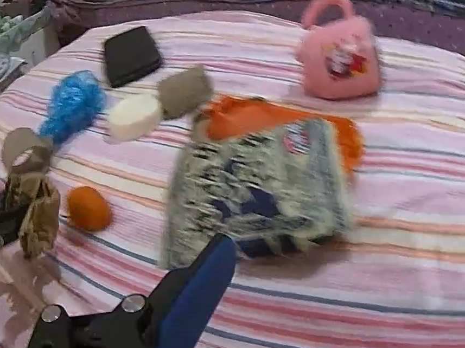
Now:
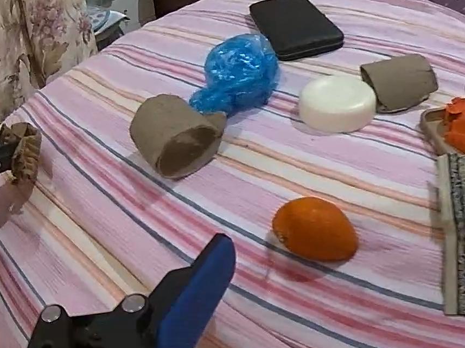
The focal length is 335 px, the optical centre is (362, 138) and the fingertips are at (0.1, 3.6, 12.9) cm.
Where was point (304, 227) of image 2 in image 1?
[74, 206]
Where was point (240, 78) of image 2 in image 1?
[67, 108]
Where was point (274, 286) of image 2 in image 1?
[65, 250]
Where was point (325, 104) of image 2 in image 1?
[122, 119]
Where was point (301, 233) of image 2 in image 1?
[73, 211]
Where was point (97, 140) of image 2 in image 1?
out of view
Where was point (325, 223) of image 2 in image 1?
[85, 202]
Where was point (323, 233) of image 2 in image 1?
[84, 210]
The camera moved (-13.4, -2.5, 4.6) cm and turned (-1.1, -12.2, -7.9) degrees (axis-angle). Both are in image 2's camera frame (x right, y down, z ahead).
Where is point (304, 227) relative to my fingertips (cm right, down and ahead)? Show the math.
Match in image 1: (74, 206)
Lens distortion: too large to triangulate
Depth ~ 15.2 cm
Right of the camera ~ -2.7 cm
Down from the camera ~ 4.2 cm
From the fingertips = (right, down, depth) - fingertips = (-2.7, 4.2, 15.2) - (0.1, 3.6, 12.9) = (-2.8, 0.6, 2.3) cm
Between the fingers? no
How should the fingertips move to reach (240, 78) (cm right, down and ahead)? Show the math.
Match in image 1: (67, 108)
Lens distortion: too large to triangulate
Depth ~ 23.8 cm
Right of the camera ~ -9.2 cm
Down from the camera ~ -4.5 cm
From the fingertips = (right, down, depth) - fingertips = (-9.2, -4.5, 23.8) - (0.1, 3.6, 12.9) = (-9.3, -8.1, 10.9) cm
Between the fingers? no
